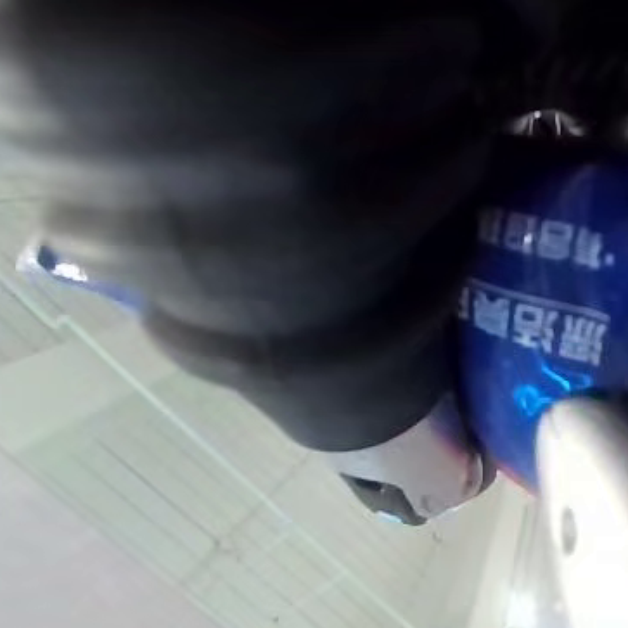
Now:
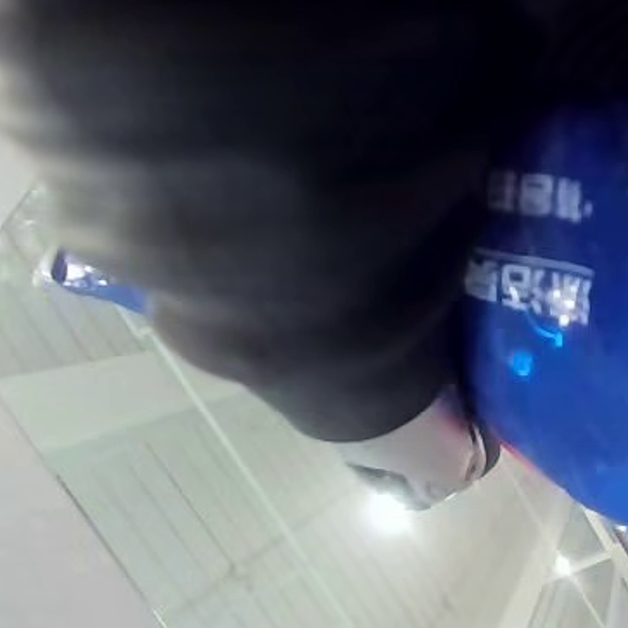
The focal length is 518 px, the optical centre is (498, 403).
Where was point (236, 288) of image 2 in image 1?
on the gripper
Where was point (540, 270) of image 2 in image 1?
moved
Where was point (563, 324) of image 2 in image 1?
moved
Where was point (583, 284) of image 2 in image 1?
moved
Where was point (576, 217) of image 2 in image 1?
moved
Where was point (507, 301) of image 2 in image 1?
moved
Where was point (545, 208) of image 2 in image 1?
moved
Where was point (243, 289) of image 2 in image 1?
on the gripper
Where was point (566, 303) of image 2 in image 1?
moved
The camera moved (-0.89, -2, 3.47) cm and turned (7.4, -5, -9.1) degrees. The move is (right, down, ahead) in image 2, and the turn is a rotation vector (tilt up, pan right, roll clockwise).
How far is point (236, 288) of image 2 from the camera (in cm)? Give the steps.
Match in image 1: it moves with the camera, so can't triangulate
Depth by eye ~ 6.0 cm
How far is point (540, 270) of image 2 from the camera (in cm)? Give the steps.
Match in image 1: it moved, so can't triangulate
Depth by eye ~ 7.2 cm
